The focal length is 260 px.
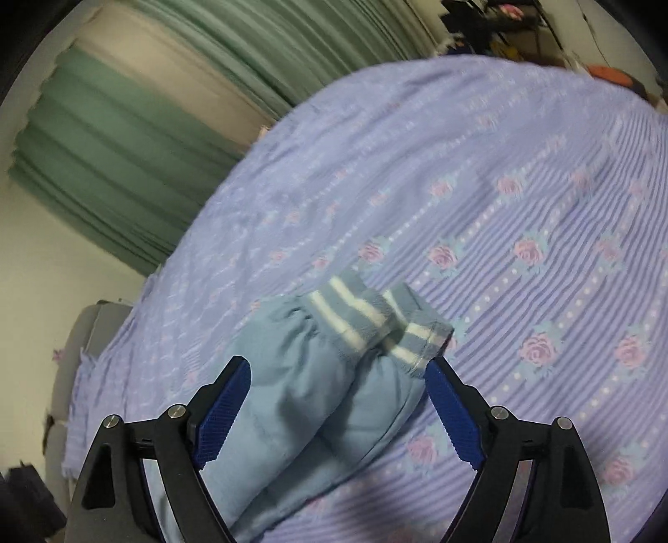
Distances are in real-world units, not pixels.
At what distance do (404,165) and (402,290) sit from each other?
0.531ft

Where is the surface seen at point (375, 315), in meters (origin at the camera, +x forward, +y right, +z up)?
(0.142, 0.021, -0.016)

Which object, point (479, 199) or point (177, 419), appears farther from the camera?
point (479, 199)

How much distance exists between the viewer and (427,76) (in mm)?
351

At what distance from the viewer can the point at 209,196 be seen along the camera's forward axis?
1.749 m

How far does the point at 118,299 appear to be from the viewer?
157.6cm

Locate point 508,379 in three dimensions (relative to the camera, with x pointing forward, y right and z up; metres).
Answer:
(0.111, 0.093, -0.050)

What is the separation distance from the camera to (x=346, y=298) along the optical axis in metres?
0.154

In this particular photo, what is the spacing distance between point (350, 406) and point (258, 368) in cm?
5.9

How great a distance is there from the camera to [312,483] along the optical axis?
12.9cm

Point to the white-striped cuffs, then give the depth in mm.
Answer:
(376, 320), 141 mm

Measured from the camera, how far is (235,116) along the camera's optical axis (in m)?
1.410

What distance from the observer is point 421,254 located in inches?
7.36

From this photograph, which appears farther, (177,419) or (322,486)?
(322,486)

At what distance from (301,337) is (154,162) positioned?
2.057 metres

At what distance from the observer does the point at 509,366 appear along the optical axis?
0.114 metres

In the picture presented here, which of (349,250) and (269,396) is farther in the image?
(349,250)

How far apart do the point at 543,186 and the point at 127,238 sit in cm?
243.2

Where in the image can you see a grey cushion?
(83, 354)
